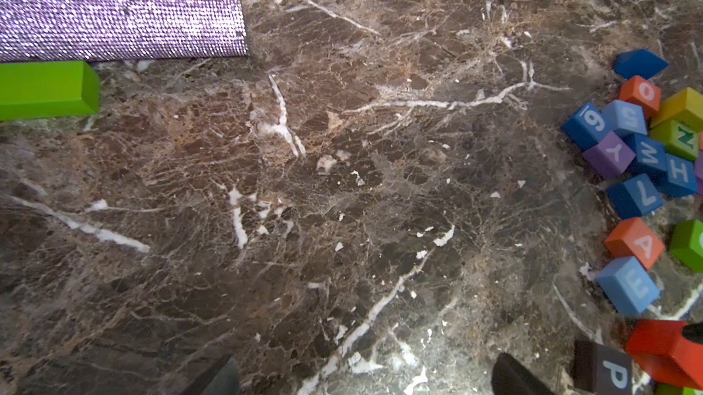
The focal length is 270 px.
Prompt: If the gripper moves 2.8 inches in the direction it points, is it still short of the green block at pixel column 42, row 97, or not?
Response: yes

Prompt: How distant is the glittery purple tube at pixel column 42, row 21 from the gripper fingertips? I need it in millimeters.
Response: That's about 255 millimeters.

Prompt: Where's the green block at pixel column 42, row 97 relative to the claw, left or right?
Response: I'm going with left.

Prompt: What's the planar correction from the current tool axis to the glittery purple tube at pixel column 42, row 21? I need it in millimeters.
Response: Go 190 millimeters to the left and 111 millimeters up.

